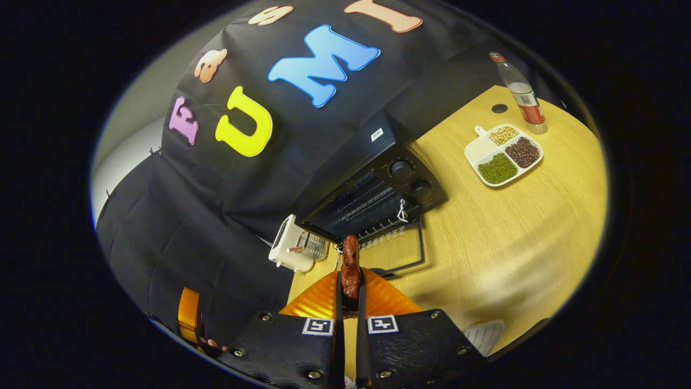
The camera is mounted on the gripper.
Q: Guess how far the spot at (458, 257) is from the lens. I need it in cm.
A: 23.6 cm
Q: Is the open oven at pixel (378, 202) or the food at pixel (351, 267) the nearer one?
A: the food
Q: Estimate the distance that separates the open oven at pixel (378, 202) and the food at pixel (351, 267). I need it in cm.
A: 37.4 cm
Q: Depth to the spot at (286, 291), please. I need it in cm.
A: 109.6 cm
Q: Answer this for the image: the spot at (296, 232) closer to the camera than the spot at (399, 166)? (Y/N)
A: N
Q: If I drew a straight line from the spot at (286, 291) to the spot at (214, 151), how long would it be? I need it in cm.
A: 119.0 cm
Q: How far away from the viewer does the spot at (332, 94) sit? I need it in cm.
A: 47.7 cm
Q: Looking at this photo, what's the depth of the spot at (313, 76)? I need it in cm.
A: 43.3 cm
